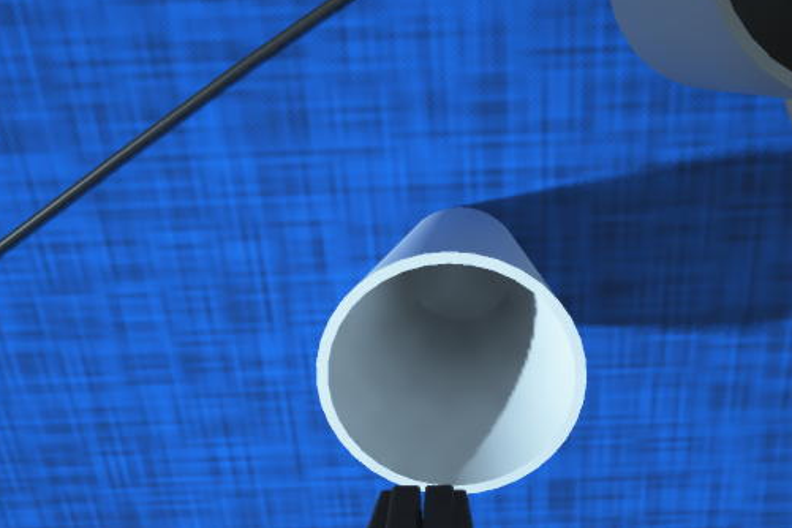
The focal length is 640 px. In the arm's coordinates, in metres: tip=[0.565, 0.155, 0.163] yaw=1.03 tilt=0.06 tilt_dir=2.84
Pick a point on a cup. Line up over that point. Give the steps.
Cup: pixel (452, 359)
Spot straight below the gripper: (450, 288)
Offset right in the image ≈ 0.002 m
Offset up in the image ≈ -0.016 m
Image right, in the arm's axes = (cos(yaw), sin(yaw)) = (cos(1.03), sin(1.03)) = (0.515, 0.857)
Image up, in the arm's axes = (-sin(yaw), cos(yaw)) = (-0.857, 0.515)
Move = offset right × image right + offset up × image up = 0.002 × (0.515, 0.857) + (-0.016) × (-0.857, 0.515) = (0.015, -0.007) m
Goal = tip + move = (0.565, 0.155) + (0.015, -0.007) = (0.580, 0.148) m
Length of the move = √(0.015² + (-0.007)²) = 0.017 m
Lined up before the move (within 0.02 m)? 0.017 < 0.02, so yes
